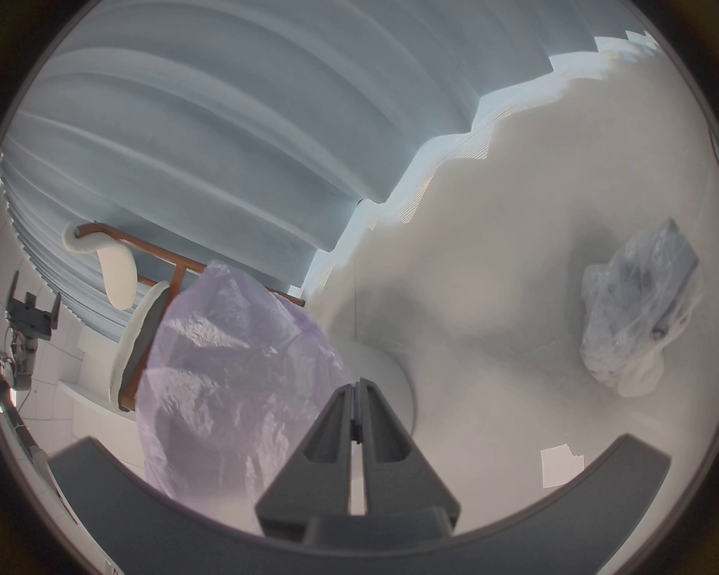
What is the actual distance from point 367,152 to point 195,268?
0.531m

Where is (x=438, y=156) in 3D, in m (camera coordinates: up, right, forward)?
(0.292, 0.177, 0.365)

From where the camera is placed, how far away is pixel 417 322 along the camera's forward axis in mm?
263

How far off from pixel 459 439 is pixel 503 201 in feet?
0.981

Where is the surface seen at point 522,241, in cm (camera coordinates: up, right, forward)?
(5.4, 19.1, 18.4)

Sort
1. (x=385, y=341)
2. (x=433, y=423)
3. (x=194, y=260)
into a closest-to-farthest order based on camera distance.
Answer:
1. (x=433, y=423)
2. (x=385, y=341)
3. (x=194, y=260)

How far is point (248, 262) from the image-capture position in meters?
0.522

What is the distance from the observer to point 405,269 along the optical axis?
32.2 cm

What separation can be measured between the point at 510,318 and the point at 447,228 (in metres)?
0.171

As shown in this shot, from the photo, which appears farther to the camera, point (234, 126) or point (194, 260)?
point (194, 260)

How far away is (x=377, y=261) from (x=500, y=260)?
0.771 feet

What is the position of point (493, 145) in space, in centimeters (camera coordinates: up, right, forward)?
(25.5, 24.1, 25.5)

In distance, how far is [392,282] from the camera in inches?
13.16

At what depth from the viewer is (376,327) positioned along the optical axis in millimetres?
321

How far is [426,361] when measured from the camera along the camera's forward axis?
229 mm

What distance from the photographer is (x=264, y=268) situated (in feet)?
1.811

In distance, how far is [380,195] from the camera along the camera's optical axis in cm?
38.6

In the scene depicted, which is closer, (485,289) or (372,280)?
(485,289)

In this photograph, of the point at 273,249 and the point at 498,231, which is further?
the point at 273,249

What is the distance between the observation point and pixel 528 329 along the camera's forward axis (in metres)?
0.152

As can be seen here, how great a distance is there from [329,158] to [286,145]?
13.2cm

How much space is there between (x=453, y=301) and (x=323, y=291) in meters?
0.379

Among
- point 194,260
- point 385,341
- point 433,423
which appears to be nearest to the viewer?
point 433,423
